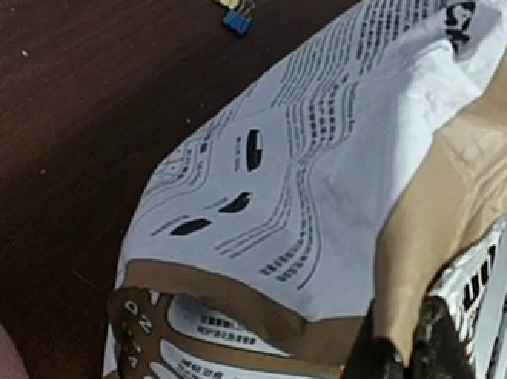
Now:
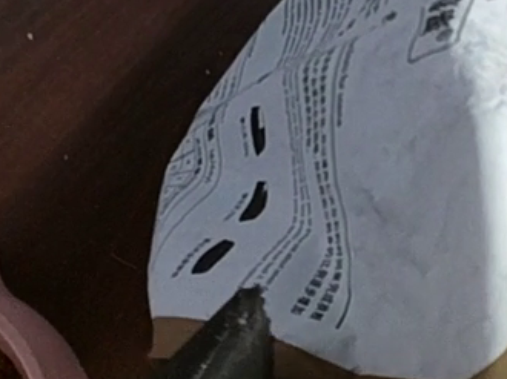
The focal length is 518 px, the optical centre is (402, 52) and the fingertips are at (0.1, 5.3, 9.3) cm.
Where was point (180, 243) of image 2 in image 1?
[160, 216]
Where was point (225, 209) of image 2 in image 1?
[206, 202]
